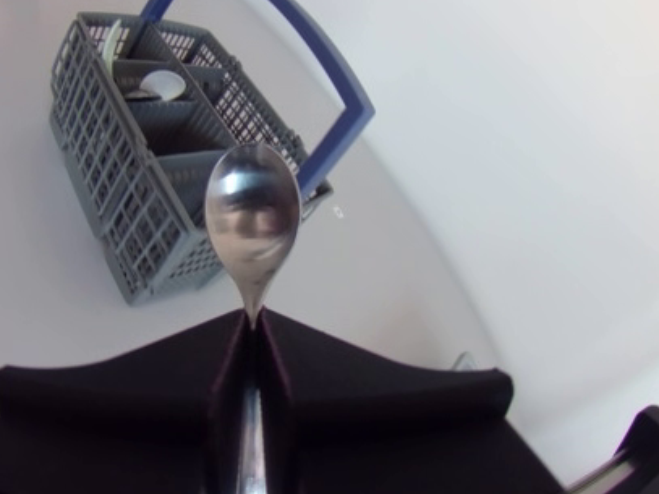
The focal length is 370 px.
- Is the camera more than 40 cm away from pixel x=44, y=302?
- No
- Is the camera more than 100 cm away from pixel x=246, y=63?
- No
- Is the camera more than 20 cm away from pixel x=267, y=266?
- No
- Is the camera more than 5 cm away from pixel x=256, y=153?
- Yes
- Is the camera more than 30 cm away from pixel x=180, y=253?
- No
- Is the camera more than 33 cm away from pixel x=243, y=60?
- Yes
